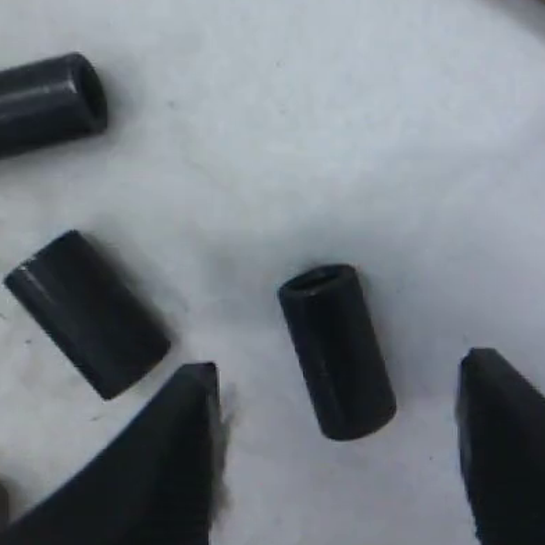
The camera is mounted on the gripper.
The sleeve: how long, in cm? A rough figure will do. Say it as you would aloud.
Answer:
Four centimetres
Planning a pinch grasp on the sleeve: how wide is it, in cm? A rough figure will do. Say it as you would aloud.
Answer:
Two centimetres
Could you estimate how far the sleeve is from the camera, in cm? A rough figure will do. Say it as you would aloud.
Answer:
Fourteen centimetres
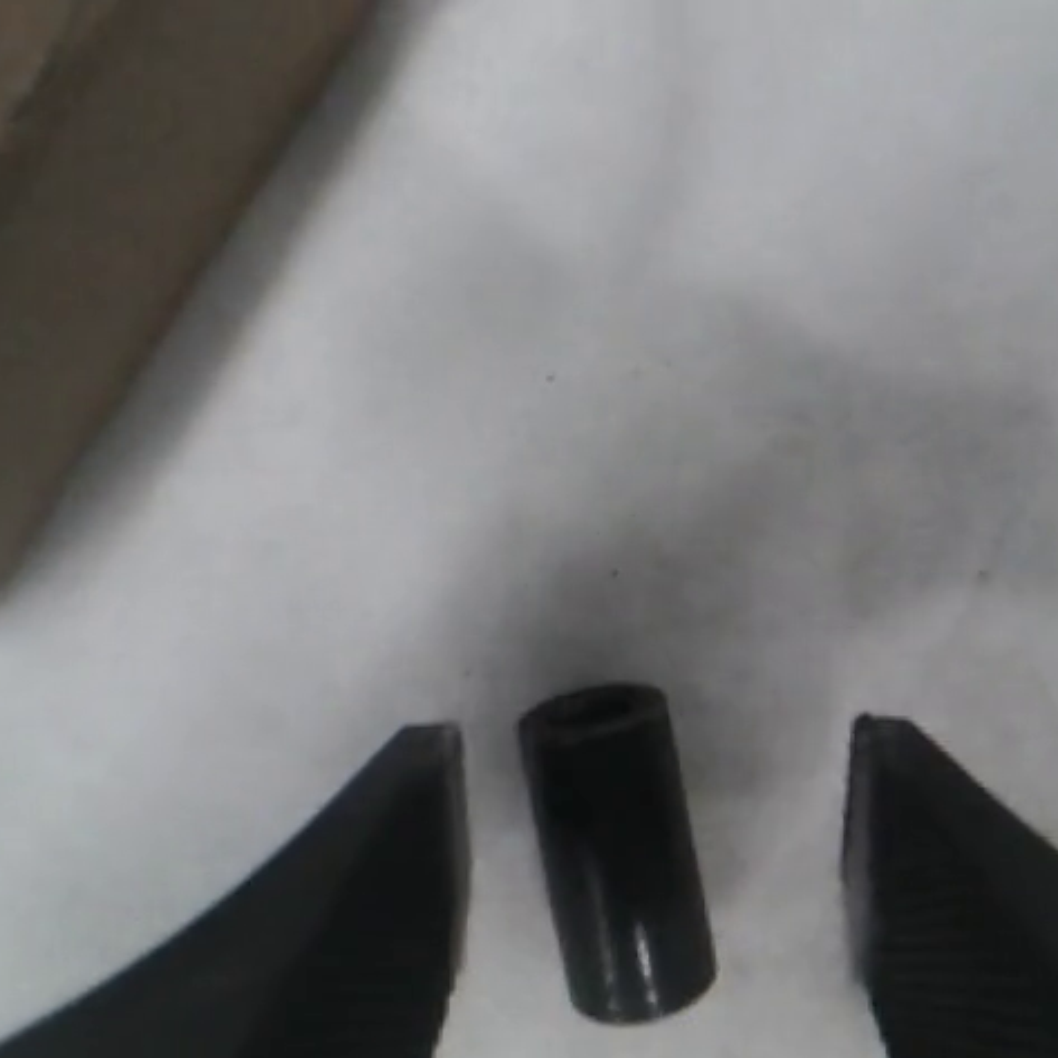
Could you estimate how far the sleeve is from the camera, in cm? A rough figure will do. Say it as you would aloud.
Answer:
Twelve centimetres
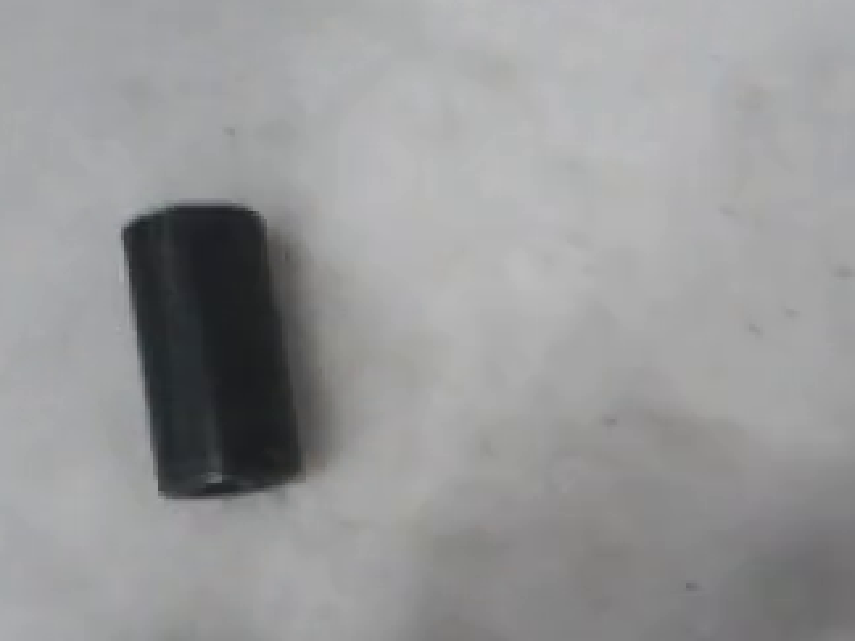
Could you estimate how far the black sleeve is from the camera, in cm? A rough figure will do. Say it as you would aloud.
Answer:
Thirteen centimetres
